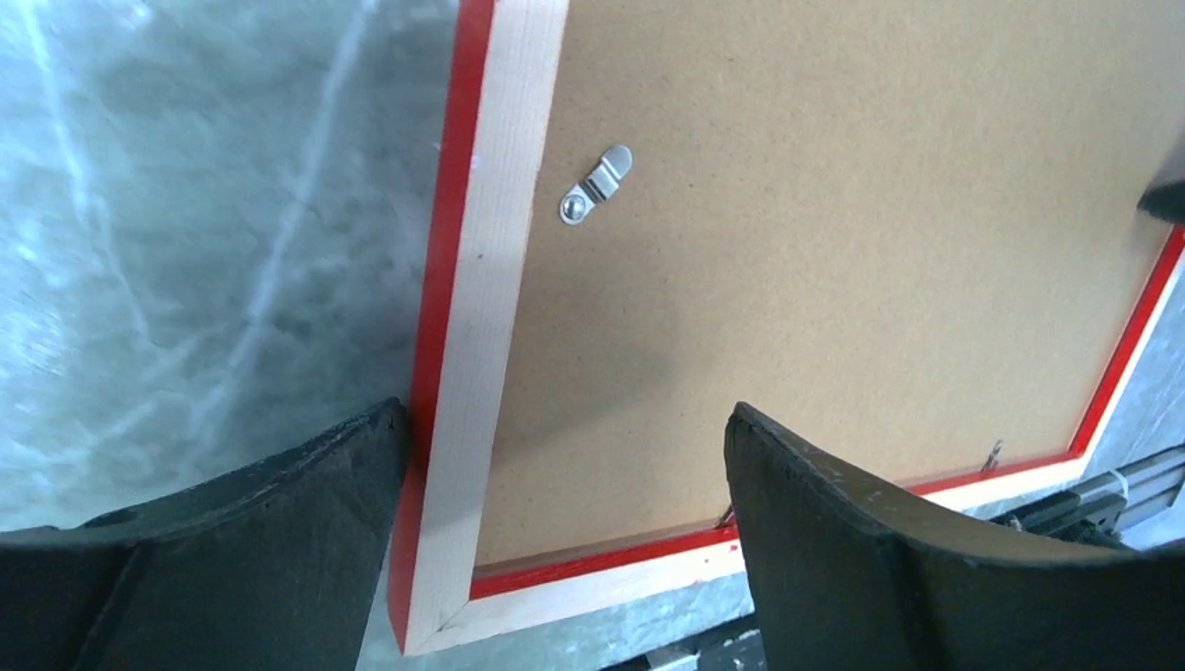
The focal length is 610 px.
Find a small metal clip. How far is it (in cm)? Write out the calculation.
Position in the image: (598, 185)
Edge pixels: (564, 221), (629, 150)
Span in the image = √((629 - 564)² + (221 - 150)²) = 96 px
True span ≈ 2.5 cm
Distance = focal length · true span / span in the image = 610 · 2.5 / 96 = 15.9 cm
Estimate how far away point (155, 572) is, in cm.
6.2
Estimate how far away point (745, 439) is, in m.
0.128
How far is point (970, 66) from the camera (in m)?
0.206
